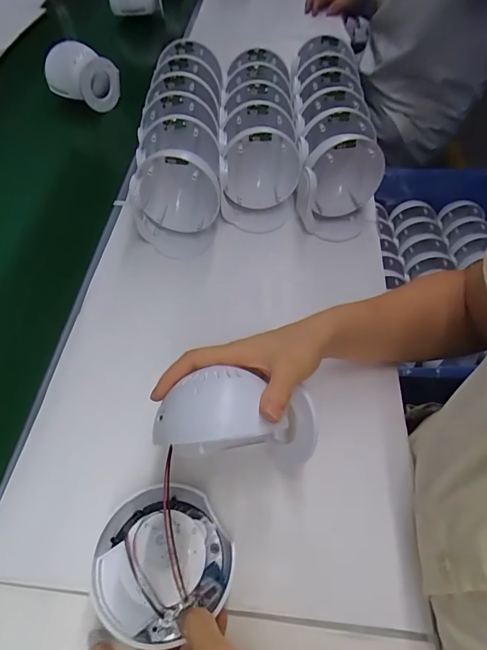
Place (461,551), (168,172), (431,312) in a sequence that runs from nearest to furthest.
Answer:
(461,551) < (431,312) < (168,172)

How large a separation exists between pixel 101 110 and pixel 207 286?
410 millimetres

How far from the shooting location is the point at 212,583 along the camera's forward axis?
1.020 feet

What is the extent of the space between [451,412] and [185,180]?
40.0 centimetres

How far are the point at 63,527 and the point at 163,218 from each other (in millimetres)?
432

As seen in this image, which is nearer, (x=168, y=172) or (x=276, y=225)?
(x=168, y=172)

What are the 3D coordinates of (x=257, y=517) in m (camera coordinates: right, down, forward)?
(0.013, 0.175, 0.364)

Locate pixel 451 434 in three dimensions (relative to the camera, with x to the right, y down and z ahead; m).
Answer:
(0.148, 0.078, 0.284)

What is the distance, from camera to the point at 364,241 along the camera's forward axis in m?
0.572

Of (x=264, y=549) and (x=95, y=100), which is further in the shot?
(x=95, y=100)

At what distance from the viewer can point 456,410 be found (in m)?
0.292

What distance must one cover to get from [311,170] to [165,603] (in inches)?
18.62

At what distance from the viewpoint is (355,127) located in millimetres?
509

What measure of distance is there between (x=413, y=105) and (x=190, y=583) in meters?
0.999

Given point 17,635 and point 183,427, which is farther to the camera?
point 17,635

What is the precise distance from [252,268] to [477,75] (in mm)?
755

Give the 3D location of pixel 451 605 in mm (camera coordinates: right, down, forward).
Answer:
(132, 178, 254)

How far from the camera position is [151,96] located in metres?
0.564

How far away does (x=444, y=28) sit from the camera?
782 millimetres

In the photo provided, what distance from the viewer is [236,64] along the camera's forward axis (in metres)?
0.612

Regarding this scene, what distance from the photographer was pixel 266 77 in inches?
22.02

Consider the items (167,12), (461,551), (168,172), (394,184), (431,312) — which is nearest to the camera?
(461,551)

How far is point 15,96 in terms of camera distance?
90.0 centimetres
